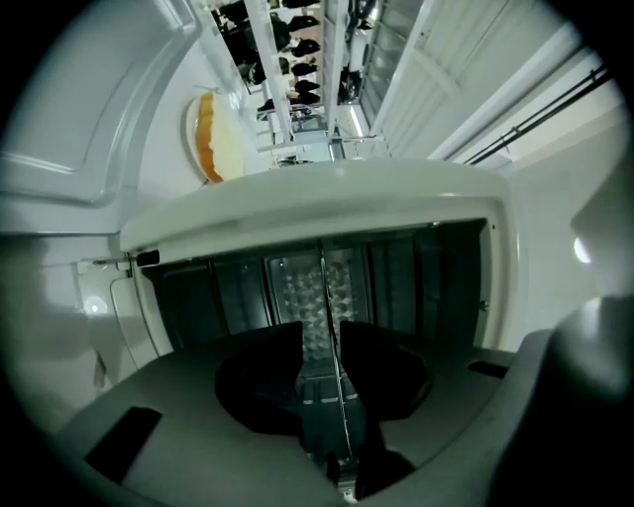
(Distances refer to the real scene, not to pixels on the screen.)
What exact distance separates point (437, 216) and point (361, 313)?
0.287 m

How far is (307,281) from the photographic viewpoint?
0.299 meters

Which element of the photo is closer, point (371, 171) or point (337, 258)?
point (371, 171)

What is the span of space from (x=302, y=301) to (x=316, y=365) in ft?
0.556

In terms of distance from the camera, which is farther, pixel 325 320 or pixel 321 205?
pixel 325 320

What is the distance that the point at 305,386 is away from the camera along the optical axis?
0.860ft

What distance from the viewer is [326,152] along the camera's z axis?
4246mm

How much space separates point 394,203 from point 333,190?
0.024 metres

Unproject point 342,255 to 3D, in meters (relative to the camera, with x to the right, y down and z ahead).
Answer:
(0.044, 0.008, 0.296)

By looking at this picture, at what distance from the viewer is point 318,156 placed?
4.236m

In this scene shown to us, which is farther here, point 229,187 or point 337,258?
point 337,258

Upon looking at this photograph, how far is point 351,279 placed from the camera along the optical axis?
0.978 ft

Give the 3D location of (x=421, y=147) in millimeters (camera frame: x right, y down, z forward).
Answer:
(1407, -1461, 1590)

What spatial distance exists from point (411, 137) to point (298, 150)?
136.23 inches

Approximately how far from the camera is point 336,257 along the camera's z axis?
29.7cm

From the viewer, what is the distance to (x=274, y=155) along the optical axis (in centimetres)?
388.8

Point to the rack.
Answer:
[325,287]

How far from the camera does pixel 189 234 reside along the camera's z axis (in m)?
0.051
